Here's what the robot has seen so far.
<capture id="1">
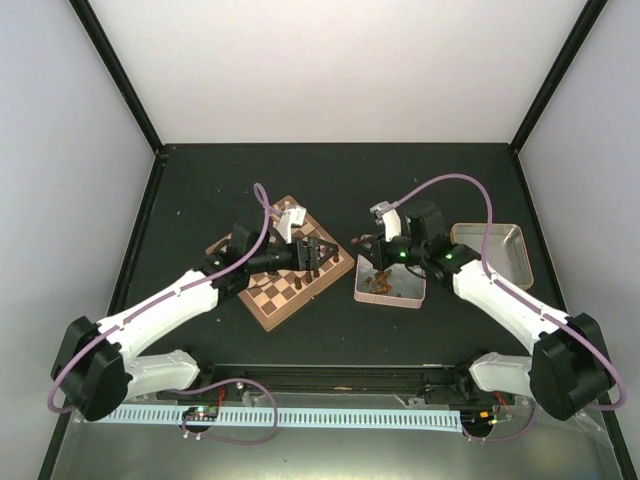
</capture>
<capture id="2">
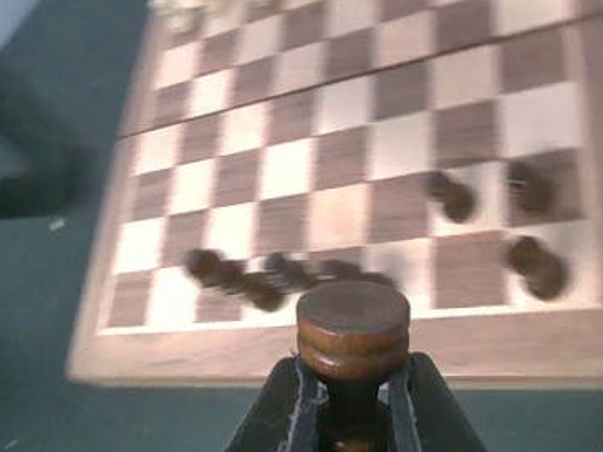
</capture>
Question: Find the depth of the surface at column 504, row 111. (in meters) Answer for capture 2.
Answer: about 0.264 m

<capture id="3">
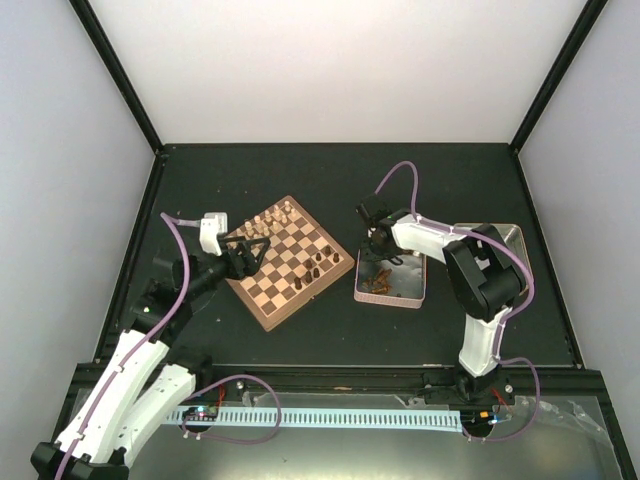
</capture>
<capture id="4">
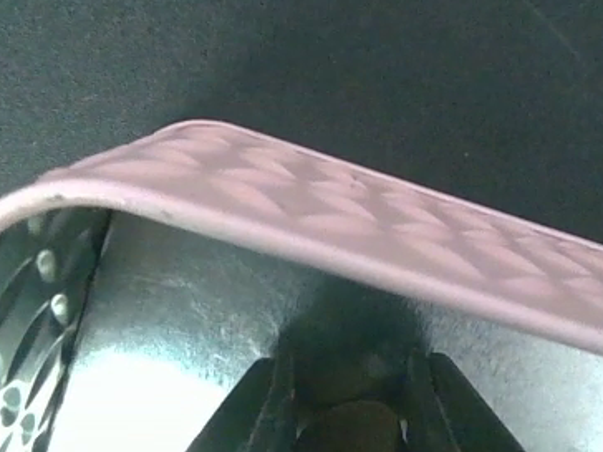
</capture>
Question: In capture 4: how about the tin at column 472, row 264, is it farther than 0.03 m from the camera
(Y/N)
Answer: Y

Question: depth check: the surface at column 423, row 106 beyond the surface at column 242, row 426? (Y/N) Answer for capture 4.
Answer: Y

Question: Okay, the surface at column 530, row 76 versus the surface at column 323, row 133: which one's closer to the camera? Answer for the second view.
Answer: the surface at column 530, row 76

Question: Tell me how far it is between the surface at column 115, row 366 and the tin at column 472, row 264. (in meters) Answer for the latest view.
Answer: about 0.064 m

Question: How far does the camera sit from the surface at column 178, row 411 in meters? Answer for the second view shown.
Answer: about 0.337 m

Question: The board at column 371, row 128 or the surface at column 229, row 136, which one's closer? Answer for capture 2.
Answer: the board at column 371, row 128

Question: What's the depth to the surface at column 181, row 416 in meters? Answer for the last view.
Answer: about 0.104 m

